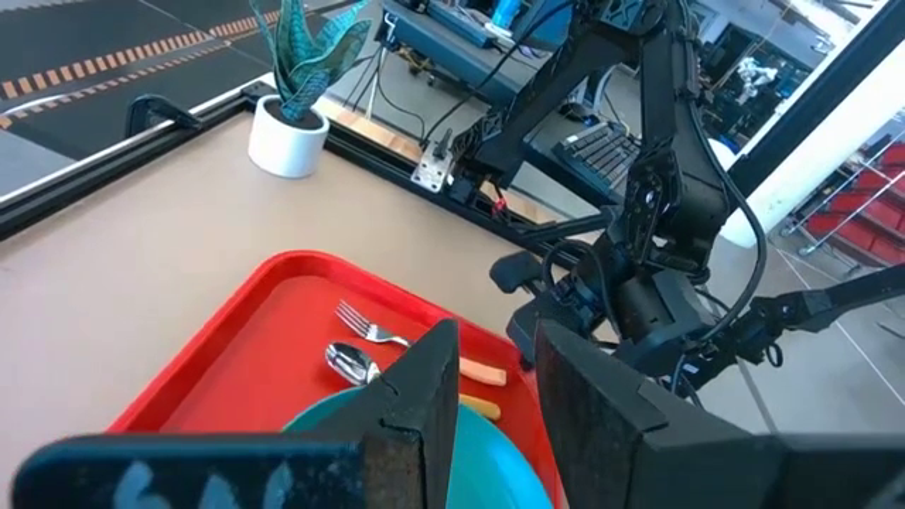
claw tip to the spoon at [349, 361] distance: 377 millimeters
fingertip move to the tray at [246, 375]: left by 206 millimeters / down by 189 millimeters / forward by 265 millimeters
the fork at [478, 372] offset from the jaw tips along pointing direction: 366 millimeters
up-down alignment to the fork at [478, 372], tool frame: down by 252 millimeters
TCP advance needed to reach the plate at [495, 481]: 232 millimeters
